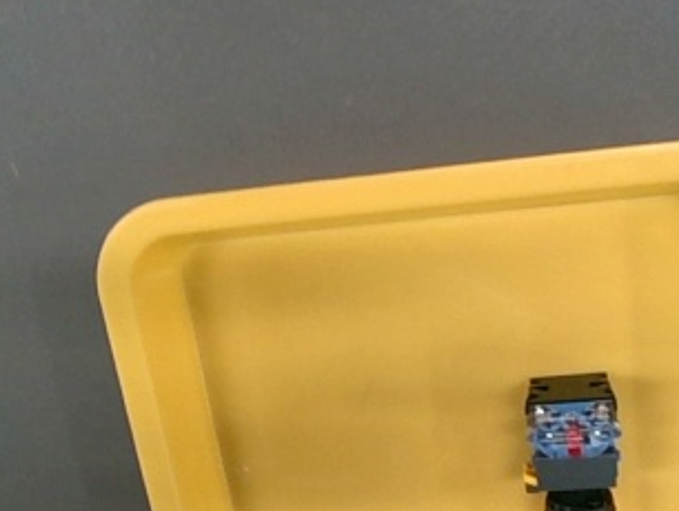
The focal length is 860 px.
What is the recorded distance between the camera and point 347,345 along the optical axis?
373 millimetres

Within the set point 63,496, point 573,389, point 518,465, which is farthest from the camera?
point 63,496

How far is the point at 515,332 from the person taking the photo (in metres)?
0.36

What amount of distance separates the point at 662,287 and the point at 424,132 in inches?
4.49

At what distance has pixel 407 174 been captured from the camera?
0.32m

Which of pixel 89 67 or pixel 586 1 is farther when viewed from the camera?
pixel 89 67

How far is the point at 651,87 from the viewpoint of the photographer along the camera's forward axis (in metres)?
0.32

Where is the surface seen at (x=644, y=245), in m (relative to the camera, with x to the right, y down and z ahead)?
(0.122, -0.004, 0.335)

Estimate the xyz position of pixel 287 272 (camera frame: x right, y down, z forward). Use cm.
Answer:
(-2.2, 0.8, 37.0)

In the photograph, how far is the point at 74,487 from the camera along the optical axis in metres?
0.42

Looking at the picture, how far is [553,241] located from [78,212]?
0.21 m

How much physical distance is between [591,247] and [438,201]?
6.9cm

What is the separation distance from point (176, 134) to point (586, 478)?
22.0 centimetres

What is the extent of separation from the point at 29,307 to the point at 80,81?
0.11m

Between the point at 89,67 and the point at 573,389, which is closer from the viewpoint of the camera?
the point at 573,389

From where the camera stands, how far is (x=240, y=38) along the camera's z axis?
0.35m

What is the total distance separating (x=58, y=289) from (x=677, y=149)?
272 mm

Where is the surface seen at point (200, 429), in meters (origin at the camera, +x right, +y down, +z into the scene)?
(-0.062, 0.079, 0.389)

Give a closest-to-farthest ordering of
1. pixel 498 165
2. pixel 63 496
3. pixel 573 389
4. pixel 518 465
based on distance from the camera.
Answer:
pixel 498 165 < pixel 573 389 < pixel 518 465 < pixel 63 496

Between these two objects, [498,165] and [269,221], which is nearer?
[498,165]

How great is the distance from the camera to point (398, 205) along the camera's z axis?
326mm

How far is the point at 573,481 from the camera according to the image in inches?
13.06

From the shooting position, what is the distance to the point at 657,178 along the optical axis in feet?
1.00
